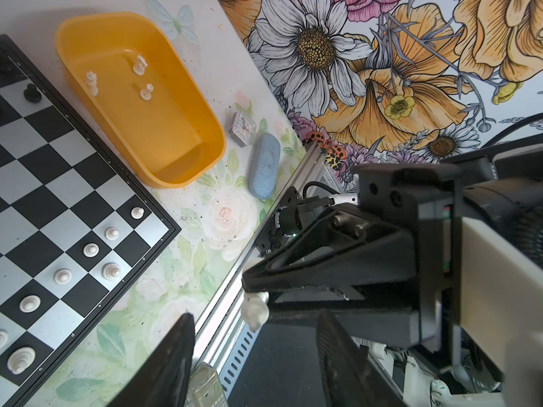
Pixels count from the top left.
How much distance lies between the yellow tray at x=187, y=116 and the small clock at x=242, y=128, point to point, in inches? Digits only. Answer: 4.8
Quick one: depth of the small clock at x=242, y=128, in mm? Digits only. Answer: 499
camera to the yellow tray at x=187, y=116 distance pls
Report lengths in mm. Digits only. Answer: 423
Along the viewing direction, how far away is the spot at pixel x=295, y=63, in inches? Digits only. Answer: 24.7
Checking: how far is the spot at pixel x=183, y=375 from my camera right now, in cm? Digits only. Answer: 7.9
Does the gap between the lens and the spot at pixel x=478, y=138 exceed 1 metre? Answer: no
